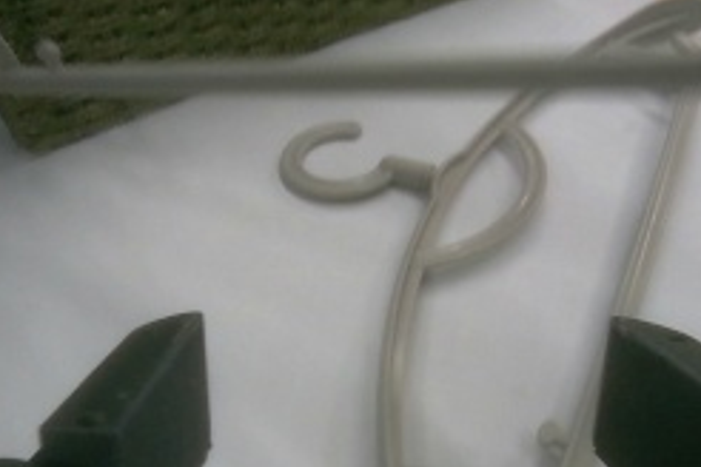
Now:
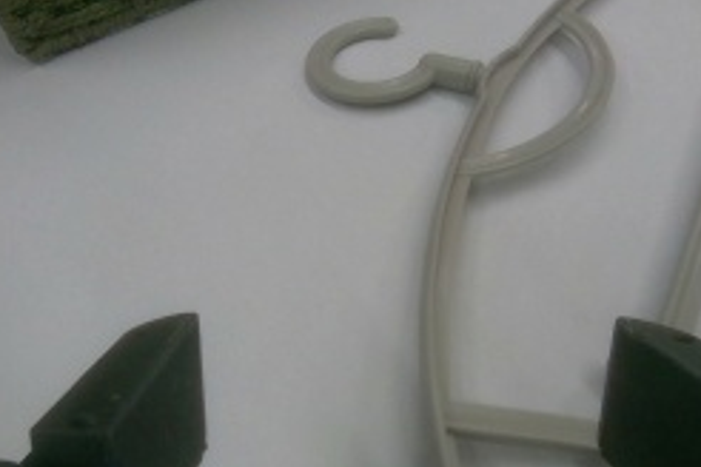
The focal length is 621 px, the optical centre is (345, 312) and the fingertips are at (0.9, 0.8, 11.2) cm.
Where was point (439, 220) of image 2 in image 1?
[397, 302]
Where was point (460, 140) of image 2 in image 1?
[415, 233]
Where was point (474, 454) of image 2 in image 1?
out of view
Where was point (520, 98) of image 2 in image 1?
[467, 195]
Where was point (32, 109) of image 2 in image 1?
[31, 198]
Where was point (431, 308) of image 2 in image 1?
[387, 384]
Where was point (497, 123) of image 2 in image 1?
[447, 218]
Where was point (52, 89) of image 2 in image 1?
[49, 178]
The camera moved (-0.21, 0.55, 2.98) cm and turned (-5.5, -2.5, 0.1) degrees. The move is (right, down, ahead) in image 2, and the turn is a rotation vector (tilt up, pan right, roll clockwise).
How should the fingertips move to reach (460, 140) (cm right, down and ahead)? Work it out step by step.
Same point in image 1: (415, 233)
Lens distortion: small
With the camera's turn undone = (415, 233) rotated by (5.5, 2.5, -0.1) degrees = (444, 171)
Disparity in y = 171 - 140 = 31 px
Pixels from centre = 171 - 312 = -141 px
Depth = (focal length * move down - pixels from centre * move ahead) / disparity = (621 * 0.55 - (-141) * 2.98) / 31 = (341.55 - (-420.18)) / 31 = 761.73 / 31 = 24.6 cm
Right of the camera = (x - centre x) * depth / focal length = (460 - 345) * 24.6 / 621 = 4.6 cm
Down from the camera = (y - centre y) * depth / focal length = (140 - 312) * 24.6 / 621 = -6.8 cm
From the fingertips = (right, down, depth) - fingertips = (4.6, -6.8, 24.6) - (0.9, 0.8, 11.2) = (3.7, -7.6, 13.4) cm
Would the fingertips close on that exact spot? no
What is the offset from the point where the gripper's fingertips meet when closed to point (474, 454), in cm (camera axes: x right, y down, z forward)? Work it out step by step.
Same point in image 1: out of view, so can't triangulate
Estimated depth ~ 18.0 cm
Right of the camera = (x - centre x) * depth / focal length = (474 - 345) * 18.0 / 621 = 3.7 cm
Down from the camera = (y - centre y) * depth / focal length = (454 - 312) * 18.0 / 621 = 4.1 cm
From the fingertips = (right, down, depth) - fingertips = (3.7, 4.1, 18.0) - (0.9, 0.8, 11.2) = (2.8, 3.3, 6.8) cm
Would the fingertips close on that exact spot? no
